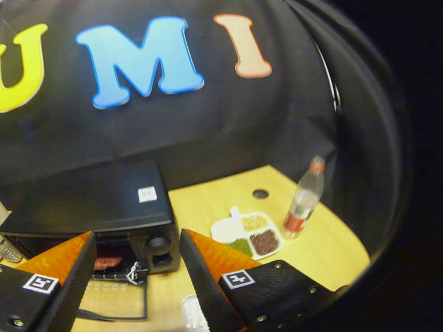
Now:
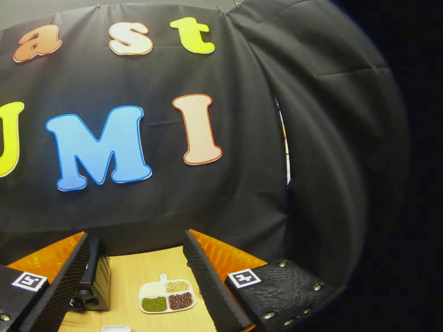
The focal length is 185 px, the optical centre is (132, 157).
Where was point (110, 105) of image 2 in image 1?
[149, 17]
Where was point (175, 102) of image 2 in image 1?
[217, 18]
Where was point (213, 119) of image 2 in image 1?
[257, 37]
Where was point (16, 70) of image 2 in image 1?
[32, 5]
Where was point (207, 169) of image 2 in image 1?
[259, 84]
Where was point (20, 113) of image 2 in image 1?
[43, 34]
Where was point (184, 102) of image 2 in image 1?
[225, 19]
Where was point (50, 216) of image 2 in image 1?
[86, 145]
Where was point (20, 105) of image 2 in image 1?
[42, 27]
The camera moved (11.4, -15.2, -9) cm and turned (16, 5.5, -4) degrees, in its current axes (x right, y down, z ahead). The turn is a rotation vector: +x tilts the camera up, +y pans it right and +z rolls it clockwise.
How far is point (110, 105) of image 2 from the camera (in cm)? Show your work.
Match in image 1: (149, 17)
Lens distortion: too large to triangulate
Depth ≈ 63.0 cm
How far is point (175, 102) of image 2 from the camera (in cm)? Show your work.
Match in image 1: (217, 18)
Lens distortion: too large to triangulate
Depth ≈ 65.4 cm
